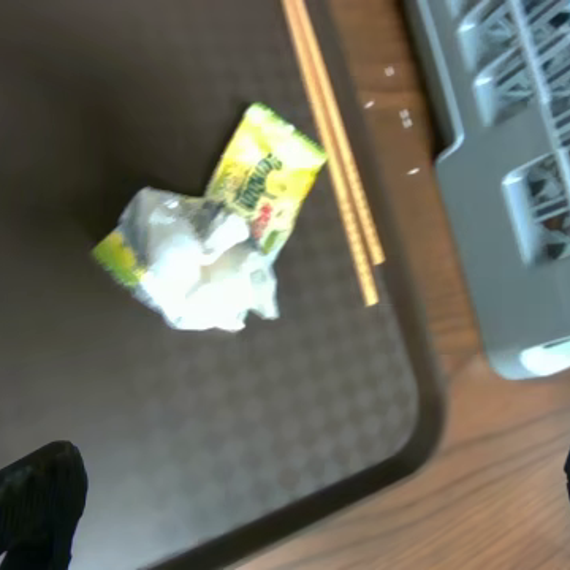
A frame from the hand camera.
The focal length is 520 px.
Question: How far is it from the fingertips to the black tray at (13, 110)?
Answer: 26.5 centimeters

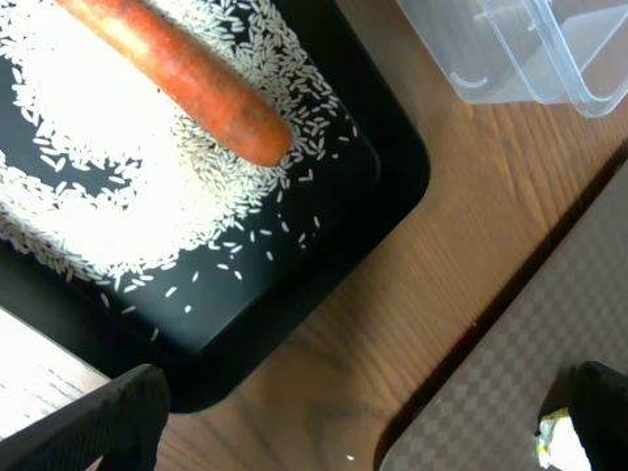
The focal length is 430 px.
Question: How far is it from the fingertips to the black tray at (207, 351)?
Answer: 16.6 centimeters

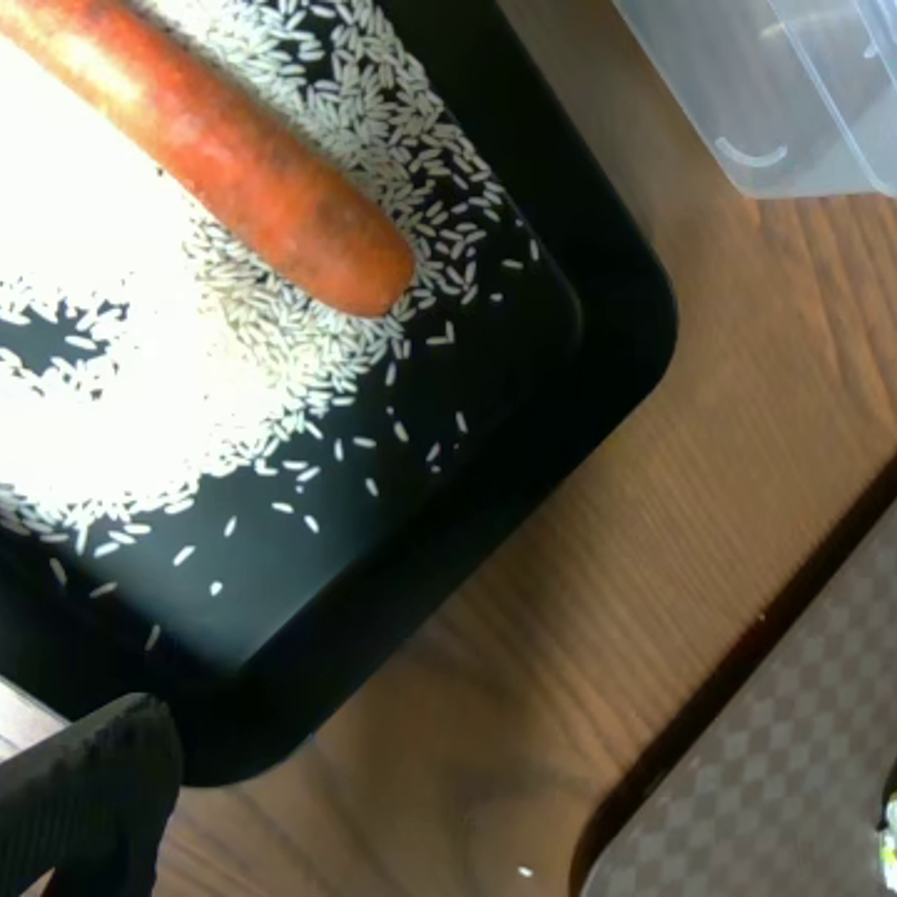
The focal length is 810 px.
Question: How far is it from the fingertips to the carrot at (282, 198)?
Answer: 14.7 centimeters

